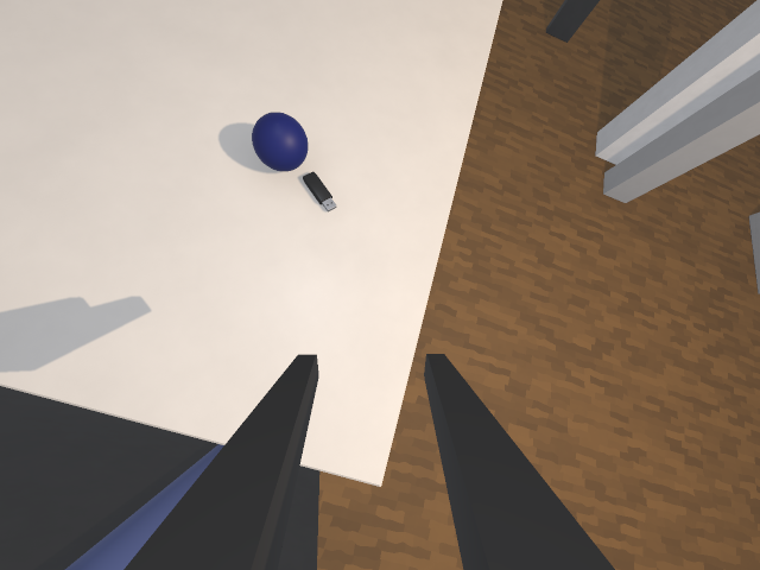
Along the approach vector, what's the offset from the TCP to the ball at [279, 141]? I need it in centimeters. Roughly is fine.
23 centimeters.
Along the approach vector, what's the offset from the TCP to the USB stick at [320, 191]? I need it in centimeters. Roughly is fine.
25 centimeters.
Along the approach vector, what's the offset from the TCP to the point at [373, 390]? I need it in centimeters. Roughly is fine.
12 centimeters.
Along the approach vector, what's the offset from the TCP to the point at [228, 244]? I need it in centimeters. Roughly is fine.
20 centimeters.
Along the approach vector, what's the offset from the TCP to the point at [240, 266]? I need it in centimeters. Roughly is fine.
19 centimeters.
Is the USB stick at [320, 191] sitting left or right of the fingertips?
Left.
